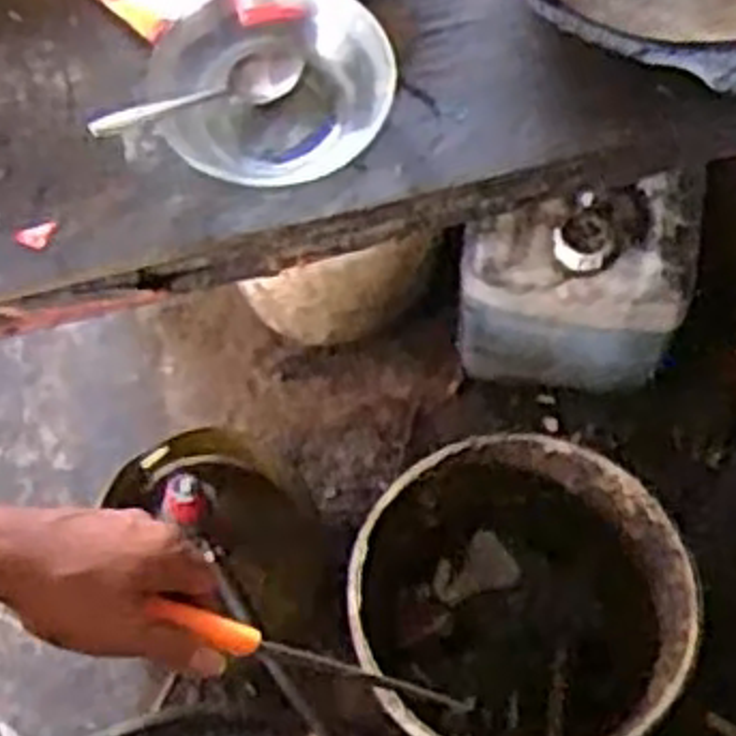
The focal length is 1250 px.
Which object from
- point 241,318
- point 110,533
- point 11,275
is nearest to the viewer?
point 110,533

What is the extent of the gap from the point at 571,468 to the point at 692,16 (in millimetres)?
481

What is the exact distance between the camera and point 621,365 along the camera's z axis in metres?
1.439

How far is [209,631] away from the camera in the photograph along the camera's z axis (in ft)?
2.057

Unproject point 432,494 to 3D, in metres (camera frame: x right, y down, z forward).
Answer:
(0.065, 0.129, 1.268)

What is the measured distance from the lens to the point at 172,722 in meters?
1.393

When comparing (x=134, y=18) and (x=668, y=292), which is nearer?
(x=134, y=18)

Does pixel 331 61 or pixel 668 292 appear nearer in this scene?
pixel 331 61

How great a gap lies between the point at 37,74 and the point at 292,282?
0.585 metres

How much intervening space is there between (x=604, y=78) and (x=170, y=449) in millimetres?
636

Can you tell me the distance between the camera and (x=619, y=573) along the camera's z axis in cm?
134.9

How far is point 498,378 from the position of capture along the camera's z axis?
5.066 feet

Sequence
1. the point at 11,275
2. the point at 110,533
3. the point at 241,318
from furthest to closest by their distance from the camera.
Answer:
the point at 241,318
the point at 11,275
the point at 110,533

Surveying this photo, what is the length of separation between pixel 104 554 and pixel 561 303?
82.4cm

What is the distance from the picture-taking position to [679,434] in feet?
5.077

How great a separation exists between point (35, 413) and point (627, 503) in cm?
72.2

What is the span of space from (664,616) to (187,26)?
2.266 feet

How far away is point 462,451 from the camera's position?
1.191 m

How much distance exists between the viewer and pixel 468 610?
55.34 inches

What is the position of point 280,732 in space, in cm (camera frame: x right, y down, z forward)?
(-9.8, 40.8, 139.3)

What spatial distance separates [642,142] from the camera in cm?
84.3

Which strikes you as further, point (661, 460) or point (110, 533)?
point (661, 460)

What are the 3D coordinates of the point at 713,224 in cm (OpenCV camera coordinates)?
(43.6, -18.1, 158.2)
